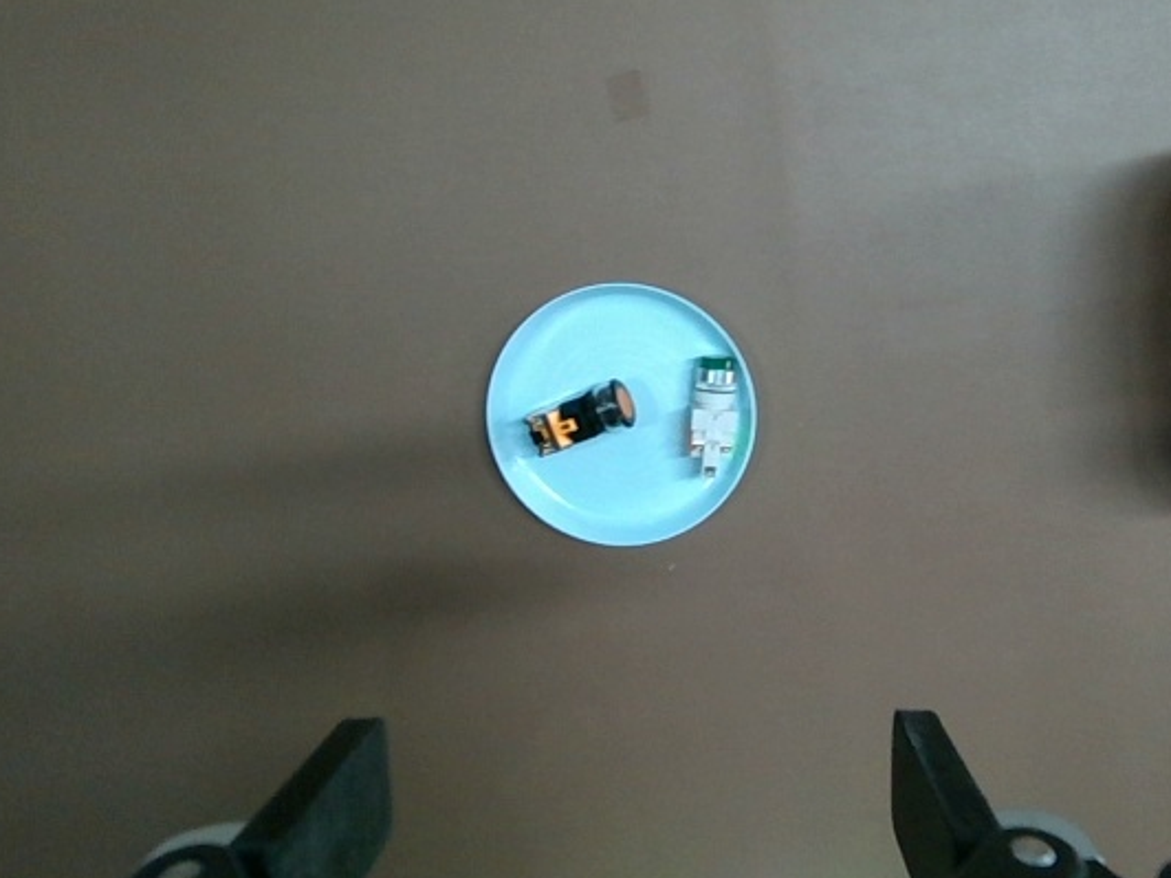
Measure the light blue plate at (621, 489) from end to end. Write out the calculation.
True size ≈ 18.6 cm
Edges: (487, 414), (756, 414)
Size in the image = 756 - 487 = 269 px
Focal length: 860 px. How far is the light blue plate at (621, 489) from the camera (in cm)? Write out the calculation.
Depth = focal length · true size / size in the image = 860 · 18.6 / 269 = 59.5 cm
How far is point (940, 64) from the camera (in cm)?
56.0
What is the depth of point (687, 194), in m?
0.575
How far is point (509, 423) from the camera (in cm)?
59.6
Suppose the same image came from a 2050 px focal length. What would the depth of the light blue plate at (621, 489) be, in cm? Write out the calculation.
Depth = focal length · true size / size in the image = 2050 · 18.6 / 269 = 141.7 cm
